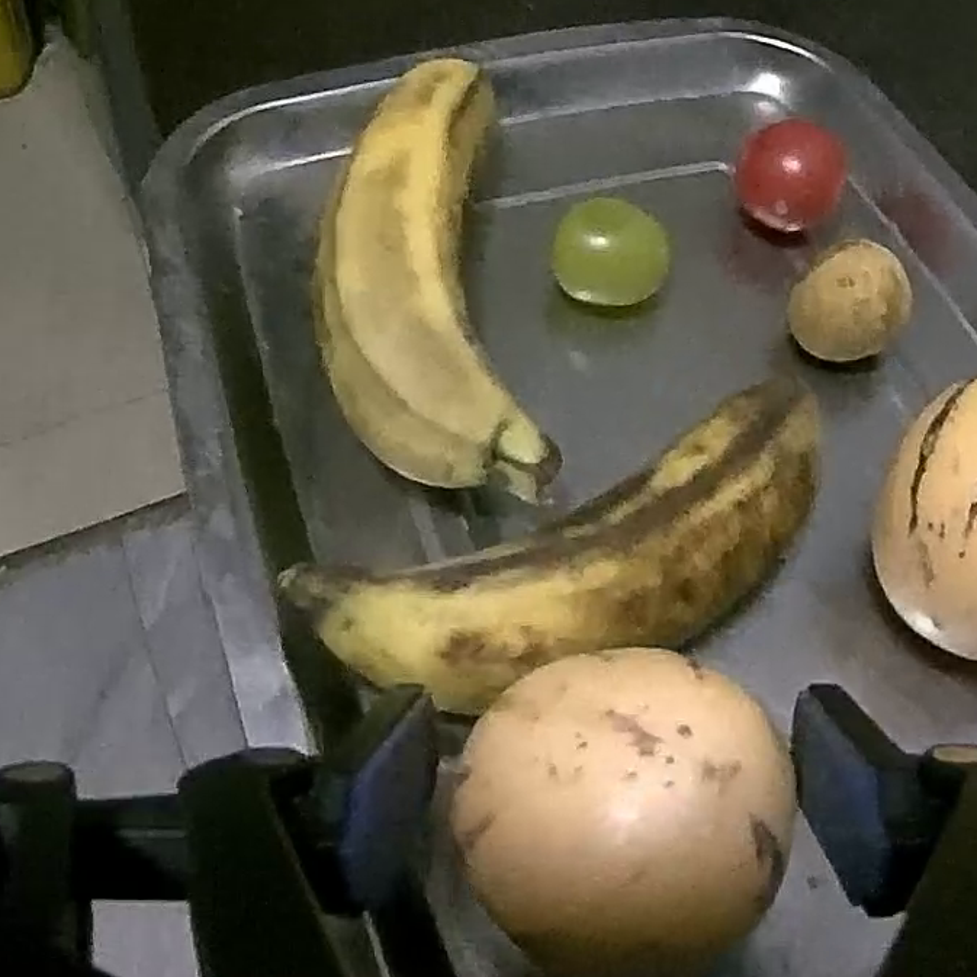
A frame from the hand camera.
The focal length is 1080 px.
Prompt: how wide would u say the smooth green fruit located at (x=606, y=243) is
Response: 2.8 cm

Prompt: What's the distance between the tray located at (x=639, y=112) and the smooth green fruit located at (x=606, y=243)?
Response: 8.3 cm

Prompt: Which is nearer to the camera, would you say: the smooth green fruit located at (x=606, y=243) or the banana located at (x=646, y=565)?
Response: the banana

